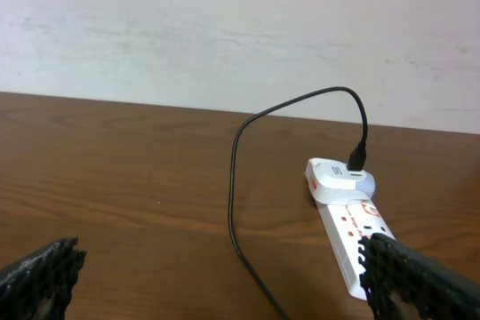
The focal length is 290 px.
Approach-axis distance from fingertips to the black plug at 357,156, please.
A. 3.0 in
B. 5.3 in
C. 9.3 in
C

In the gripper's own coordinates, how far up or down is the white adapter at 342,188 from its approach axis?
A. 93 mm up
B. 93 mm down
B

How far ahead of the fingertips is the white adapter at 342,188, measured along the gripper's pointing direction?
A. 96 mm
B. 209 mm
B

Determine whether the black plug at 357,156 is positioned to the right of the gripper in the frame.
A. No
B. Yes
B

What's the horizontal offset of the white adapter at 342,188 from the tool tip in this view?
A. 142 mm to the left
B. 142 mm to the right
B

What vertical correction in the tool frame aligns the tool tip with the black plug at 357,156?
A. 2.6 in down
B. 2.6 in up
A

